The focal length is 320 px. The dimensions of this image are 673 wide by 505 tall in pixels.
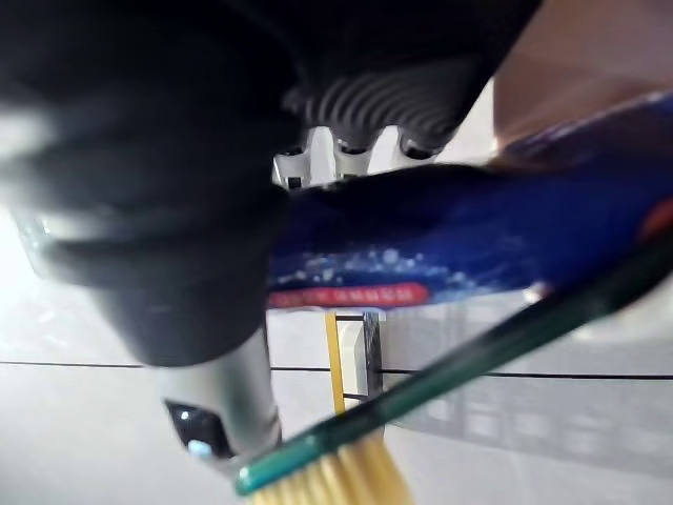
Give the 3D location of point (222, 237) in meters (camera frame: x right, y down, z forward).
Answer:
(-0.018, -0.004, 0.053)

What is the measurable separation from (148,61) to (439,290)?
0.083 metres

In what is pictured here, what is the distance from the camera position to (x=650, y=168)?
7.6 cm

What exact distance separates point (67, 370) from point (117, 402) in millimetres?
130

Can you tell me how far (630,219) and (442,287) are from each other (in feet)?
0.149

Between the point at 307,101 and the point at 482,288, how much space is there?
6.8cm

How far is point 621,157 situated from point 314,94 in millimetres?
77

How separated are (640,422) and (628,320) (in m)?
0.522

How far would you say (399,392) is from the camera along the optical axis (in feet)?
0.280

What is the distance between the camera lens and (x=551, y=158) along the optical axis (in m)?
0.082

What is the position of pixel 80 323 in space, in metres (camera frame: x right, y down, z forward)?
(-0.495, 0.122, 0.613)

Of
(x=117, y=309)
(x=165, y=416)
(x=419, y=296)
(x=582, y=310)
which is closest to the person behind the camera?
(x=117, y=309)

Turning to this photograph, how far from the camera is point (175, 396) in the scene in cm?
6.6

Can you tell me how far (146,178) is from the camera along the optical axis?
0.042 metres

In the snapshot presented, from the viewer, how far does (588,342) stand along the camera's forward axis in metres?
0.396

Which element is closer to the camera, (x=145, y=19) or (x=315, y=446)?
(x=145, y=19)

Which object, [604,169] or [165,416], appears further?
[165,416]

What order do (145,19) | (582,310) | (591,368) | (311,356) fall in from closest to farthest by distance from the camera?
1. (145,19)
2. (582,310)
3. (591,368)
4. (311,356)

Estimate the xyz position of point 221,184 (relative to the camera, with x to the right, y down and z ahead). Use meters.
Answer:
(-0.017, -0.012, 0.049)

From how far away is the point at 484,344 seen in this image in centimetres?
8.4

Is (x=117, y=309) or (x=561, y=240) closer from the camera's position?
(x=117, y=309)

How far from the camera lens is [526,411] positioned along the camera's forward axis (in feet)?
1.472

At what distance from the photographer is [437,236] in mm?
88
